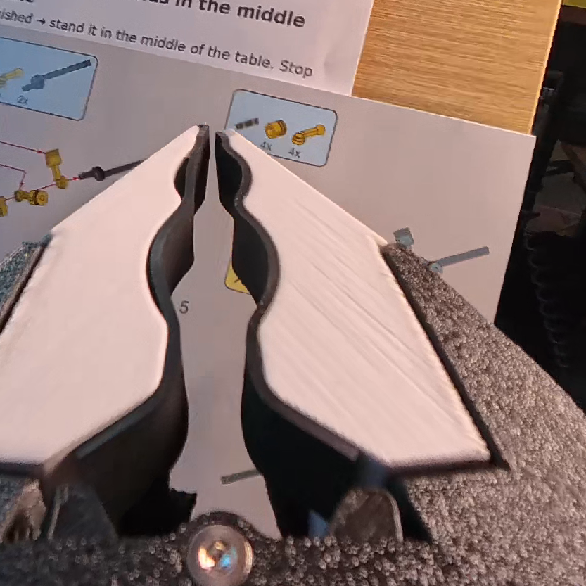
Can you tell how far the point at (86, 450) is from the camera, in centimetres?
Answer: roughly 6.6 centimeters
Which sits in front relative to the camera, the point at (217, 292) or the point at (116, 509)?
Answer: the point at (116, 509)
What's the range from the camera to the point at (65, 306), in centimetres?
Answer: roughly 8.1 centimeters
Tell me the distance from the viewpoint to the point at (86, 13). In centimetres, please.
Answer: roughly 15.5 centimeters
